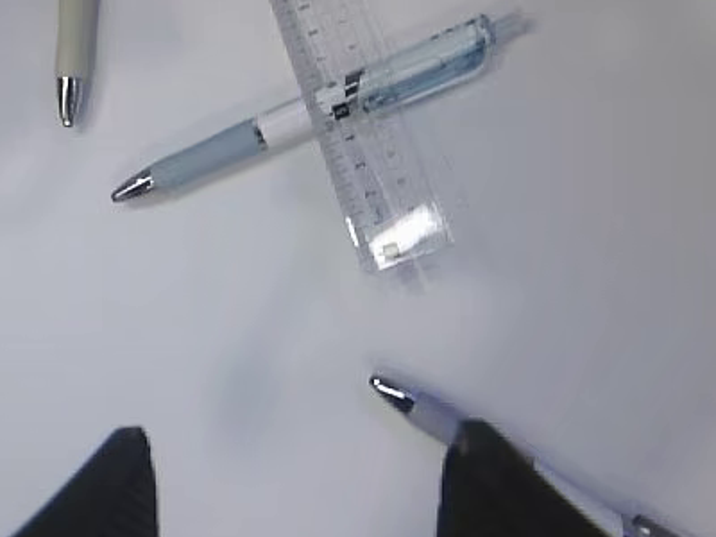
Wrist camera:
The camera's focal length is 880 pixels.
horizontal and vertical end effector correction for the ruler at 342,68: right: 2.1 centimetres and up: 1.1 centimetres
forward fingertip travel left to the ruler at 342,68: 19.6 centimetres
